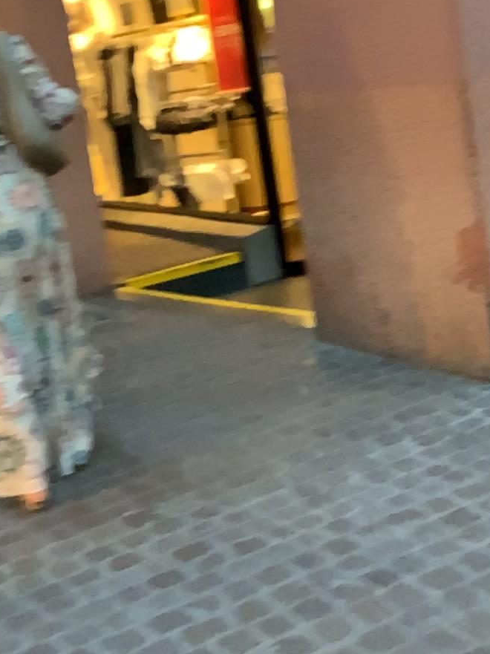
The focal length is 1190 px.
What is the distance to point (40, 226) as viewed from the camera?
3.69 m

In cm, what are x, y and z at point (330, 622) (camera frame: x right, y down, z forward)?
(19, 65, 270)

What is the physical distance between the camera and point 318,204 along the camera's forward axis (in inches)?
180

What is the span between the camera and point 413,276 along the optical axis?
4.25 metres

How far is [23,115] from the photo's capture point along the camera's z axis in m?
3.63

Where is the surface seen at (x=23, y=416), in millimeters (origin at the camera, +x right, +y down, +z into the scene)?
(-648, 257, 3612)

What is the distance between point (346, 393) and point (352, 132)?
96 cm

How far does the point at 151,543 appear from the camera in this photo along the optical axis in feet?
10.6

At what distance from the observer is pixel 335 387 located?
4.30 metres

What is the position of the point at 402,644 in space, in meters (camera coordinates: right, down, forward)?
(0.33, 0.66, 2.56)

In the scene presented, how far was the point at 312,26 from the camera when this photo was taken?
436cm

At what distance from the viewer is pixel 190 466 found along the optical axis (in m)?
3.74

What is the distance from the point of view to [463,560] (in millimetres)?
2878
